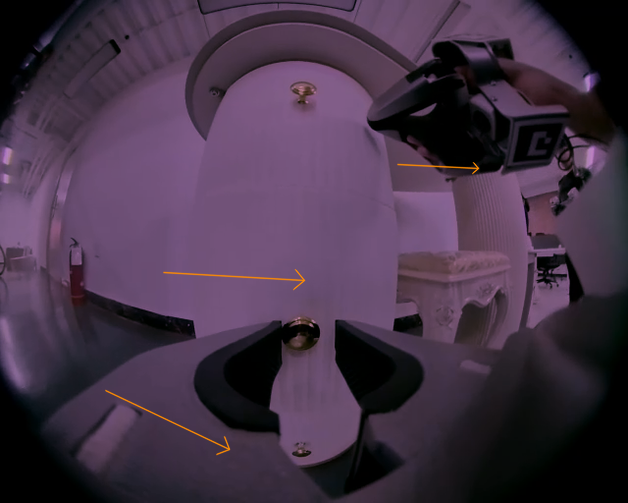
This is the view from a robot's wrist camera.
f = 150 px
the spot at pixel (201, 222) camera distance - 0.119 m
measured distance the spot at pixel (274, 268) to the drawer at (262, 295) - 0.024 m
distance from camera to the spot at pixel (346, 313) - 0.127 m
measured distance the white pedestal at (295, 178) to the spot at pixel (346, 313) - 0.130 m
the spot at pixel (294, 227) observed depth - 0.121 m
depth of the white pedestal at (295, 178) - 0.123 m
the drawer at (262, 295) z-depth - 0.114 m
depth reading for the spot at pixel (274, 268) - 0.116 m
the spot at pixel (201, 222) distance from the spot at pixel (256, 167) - 0.072 m
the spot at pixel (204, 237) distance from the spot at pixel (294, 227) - 0.084 m
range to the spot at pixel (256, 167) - 0.120 m
